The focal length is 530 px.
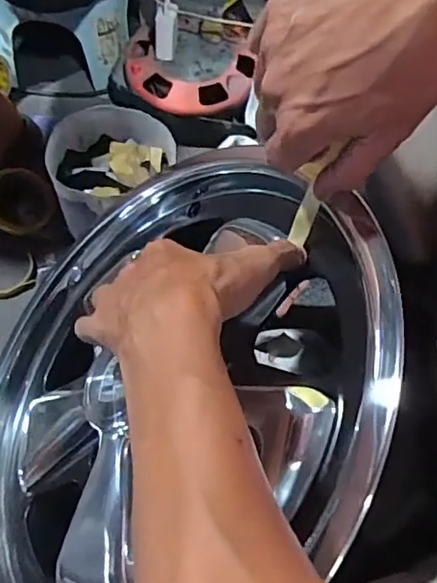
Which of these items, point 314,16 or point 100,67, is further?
point 100,67

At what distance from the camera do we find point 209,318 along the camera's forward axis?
24.2 centimetres

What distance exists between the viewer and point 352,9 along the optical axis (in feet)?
0.80

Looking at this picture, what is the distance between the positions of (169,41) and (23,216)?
0.34 meters

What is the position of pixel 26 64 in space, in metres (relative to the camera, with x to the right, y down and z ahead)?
(-0.330, -0.387, 0.915)

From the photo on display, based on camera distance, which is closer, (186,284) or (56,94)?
(186,284)

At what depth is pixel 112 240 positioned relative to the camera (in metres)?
0.51

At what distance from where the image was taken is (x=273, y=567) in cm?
15.4

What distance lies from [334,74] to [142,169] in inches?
18.73

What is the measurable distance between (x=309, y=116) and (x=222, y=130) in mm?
576

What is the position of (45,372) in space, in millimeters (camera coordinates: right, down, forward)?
(-170, 79, 507)

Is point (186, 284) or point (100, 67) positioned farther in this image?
point (100, 67)

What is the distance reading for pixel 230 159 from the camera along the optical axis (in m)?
0.45

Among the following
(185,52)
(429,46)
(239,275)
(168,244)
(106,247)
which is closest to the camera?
(429,46)

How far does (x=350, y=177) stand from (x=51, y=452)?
317 mm

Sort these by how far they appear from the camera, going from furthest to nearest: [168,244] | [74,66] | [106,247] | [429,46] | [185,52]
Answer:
[74,66] → [185,52] → [106,247] → [168,244] → [429,46]

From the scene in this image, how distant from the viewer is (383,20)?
235mm

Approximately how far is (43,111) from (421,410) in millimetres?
757

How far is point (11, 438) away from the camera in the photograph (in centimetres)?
48.6

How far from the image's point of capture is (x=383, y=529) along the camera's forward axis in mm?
328

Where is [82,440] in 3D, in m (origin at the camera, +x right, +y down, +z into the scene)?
(-0.109, 0.120, 0.416)

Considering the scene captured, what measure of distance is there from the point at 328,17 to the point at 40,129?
689 millimetres

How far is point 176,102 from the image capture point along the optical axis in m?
0.79
